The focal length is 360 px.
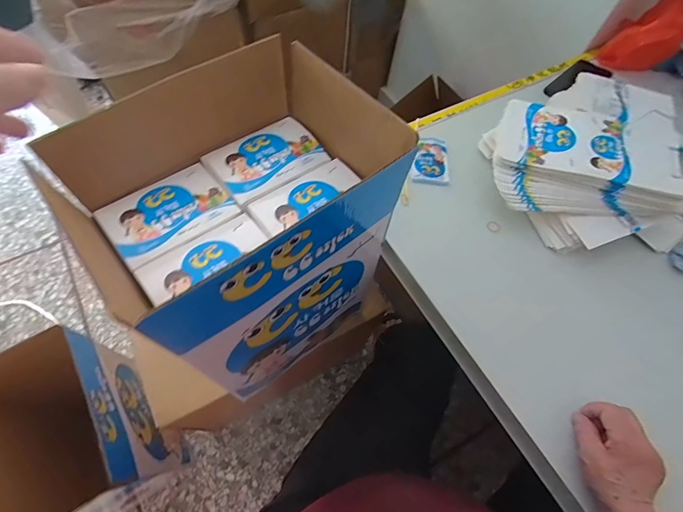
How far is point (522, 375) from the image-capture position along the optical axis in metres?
0.619

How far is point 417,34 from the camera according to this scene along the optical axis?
1413mm

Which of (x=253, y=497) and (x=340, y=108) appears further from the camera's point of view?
(x=253, y=497)

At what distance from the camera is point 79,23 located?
79.4 cm

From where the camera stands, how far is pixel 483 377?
49.8 cm

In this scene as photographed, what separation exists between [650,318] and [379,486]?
48.0 cm

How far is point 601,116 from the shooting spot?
2.005 feet

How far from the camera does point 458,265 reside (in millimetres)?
623

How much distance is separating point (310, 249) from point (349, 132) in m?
0.168

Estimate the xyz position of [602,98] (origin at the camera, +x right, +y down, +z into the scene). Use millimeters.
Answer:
(431, -260, 629)

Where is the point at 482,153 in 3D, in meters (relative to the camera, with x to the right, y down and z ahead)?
(0.255, -0.186, 0.676)

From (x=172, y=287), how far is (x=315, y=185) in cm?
20.6

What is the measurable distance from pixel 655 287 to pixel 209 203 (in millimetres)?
661

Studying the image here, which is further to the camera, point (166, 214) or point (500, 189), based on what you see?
point (500, 189)

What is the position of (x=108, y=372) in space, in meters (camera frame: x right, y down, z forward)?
(-0.491, 0.246, 0.713)

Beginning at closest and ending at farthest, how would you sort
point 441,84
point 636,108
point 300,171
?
point 300,171 < point 636,108 < point 441,84

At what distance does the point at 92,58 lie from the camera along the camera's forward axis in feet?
2.771

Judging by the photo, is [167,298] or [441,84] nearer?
[167,298]

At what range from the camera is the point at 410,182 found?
2.082ft

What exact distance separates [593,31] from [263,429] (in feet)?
4.192

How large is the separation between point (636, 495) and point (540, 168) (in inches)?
17.00

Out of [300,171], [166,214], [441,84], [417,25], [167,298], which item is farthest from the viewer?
[417,25]

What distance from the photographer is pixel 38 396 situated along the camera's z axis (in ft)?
2.326
